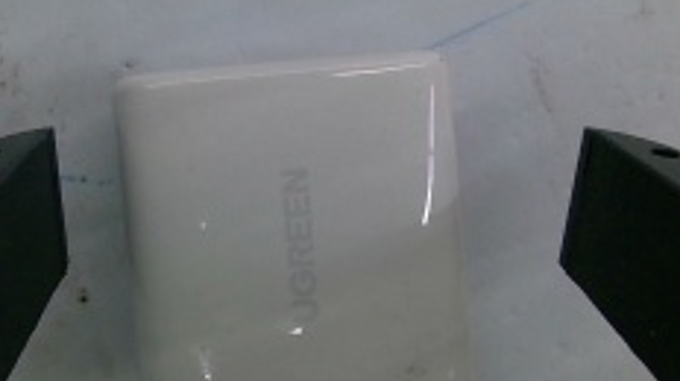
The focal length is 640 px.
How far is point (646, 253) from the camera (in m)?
0.077
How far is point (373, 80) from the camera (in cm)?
8.4
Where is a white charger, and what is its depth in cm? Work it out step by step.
Position in the image: (294, 197)
Endpoints: (136, 292), (460, 263)
Apparent size = √((460 − 136)² + (292 − 263)²) = 325 px
Real size ≈ 4.3 cm
Depth = focal length × real size / apparent size = 640 × 4.3 / 325 = 8.5 cm
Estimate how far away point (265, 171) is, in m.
0.084
